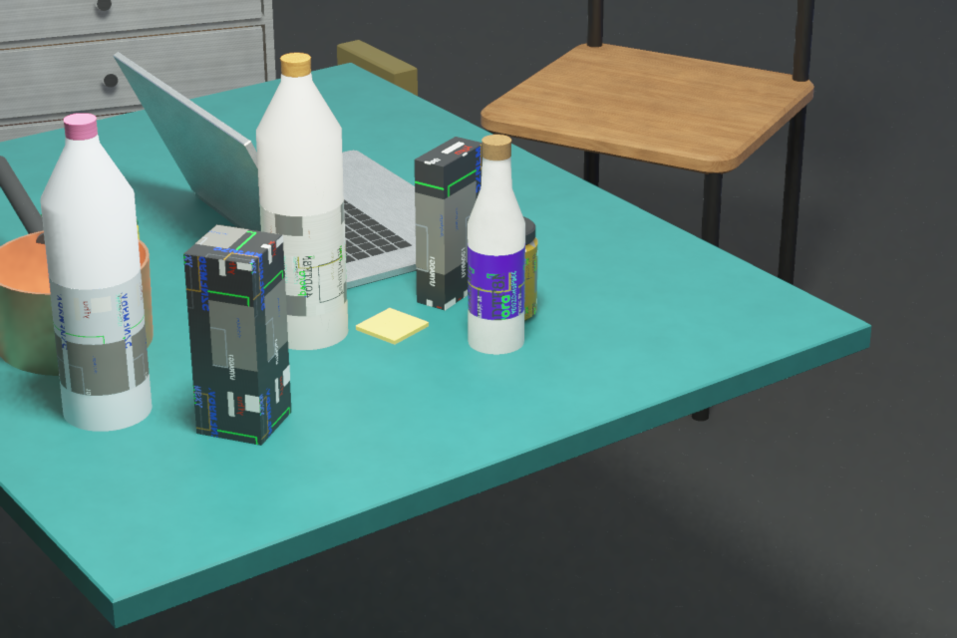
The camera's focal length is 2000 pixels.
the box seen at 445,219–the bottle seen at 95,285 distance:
0.43 m
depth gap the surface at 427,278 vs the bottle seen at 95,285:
0.31 m
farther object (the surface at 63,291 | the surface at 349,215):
the surface at 349,215
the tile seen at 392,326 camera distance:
2.17 m
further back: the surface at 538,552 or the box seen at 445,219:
the surface at 538,552
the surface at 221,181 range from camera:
2.33 m
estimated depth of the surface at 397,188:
2.49 m
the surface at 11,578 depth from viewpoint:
2.84 m
